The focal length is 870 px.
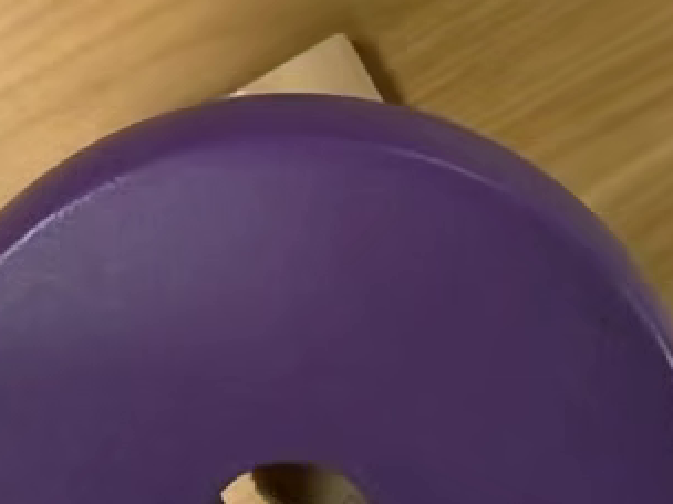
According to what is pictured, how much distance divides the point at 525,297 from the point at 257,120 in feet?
0.09

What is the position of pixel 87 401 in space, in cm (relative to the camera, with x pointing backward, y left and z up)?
(-7.4, 2.2, -1.3)

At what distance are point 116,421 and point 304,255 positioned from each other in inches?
0.87

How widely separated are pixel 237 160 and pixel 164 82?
206 millimetres

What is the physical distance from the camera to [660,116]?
0.28m

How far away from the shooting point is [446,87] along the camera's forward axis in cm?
27.3

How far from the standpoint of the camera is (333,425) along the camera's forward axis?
0.251 feet

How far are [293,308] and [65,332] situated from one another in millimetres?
19

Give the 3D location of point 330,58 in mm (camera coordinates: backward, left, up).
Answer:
(-252, 2, 56)

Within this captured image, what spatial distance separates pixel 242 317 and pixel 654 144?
0.781ft

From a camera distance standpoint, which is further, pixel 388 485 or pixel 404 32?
pixel 404 32

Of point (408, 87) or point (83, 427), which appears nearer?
point (83, 427)

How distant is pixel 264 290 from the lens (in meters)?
0.07

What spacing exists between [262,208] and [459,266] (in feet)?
0.06

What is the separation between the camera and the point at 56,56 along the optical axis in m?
0.26

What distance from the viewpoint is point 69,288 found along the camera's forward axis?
0.07 metres

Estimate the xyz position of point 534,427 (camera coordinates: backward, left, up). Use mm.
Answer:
(-77, -17, -15)

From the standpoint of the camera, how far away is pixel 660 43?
27.6cm

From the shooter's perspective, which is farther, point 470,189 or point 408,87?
point 408,87

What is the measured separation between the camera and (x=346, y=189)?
2.82 inches

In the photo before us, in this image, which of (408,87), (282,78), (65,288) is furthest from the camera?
(408,87)

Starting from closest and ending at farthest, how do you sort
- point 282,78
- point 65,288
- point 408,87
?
point 65,288
point 282,78
point 408,87

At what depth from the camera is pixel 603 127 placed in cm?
27.9
